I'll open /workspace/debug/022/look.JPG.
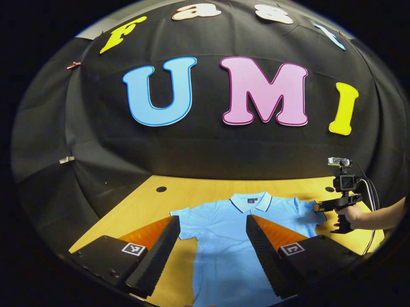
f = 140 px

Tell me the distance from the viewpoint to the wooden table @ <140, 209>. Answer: About 451 millimetres.
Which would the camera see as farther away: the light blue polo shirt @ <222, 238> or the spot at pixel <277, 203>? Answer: The spot at pixel <277, 203>.
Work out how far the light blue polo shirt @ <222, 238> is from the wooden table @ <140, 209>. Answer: Around 330 millimetres.
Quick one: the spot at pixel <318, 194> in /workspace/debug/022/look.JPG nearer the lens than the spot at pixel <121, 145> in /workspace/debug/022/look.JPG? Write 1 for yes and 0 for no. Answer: 1
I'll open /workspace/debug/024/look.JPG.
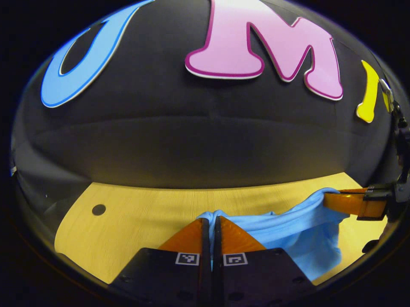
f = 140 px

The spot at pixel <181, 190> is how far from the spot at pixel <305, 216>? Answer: Close to 320 millimetres.
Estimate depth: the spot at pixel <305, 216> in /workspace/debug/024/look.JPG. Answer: Close to 128 millimetres.
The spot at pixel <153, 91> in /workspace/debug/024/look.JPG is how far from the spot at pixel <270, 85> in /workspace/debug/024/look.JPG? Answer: It's about 187 millimetres.
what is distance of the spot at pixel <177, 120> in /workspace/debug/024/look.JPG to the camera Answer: 220 millimetres from the camera.
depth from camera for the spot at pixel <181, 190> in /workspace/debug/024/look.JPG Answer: Roughly 374 millimetres from the viewpoint.
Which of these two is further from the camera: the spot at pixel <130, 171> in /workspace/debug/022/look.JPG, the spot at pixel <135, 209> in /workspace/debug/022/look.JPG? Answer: The spot at pixel <130, 171> in /workspace/debug/022/look.JPG is farther.
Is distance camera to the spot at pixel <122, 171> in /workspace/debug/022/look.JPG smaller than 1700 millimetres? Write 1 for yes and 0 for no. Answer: 1
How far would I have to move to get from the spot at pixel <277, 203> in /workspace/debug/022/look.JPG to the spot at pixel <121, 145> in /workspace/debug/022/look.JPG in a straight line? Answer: Somewhere around 763 millimetres.
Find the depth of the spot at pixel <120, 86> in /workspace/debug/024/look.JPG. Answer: Its depth is about 168 millimetres.
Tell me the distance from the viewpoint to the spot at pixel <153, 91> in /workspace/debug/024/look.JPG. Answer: It's 182 millimetres away.
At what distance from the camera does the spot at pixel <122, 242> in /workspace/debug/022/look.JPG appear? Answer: Estimated at 67 millimetres.
